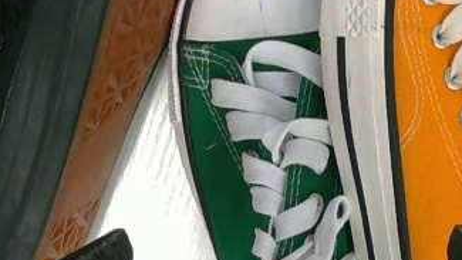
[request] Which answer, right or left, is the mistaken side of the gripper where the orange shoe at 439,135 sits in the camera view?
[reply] Left.
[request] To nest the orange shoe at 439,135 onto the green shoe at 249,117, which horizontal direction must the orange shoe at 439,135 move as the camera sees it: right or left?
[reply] Left.
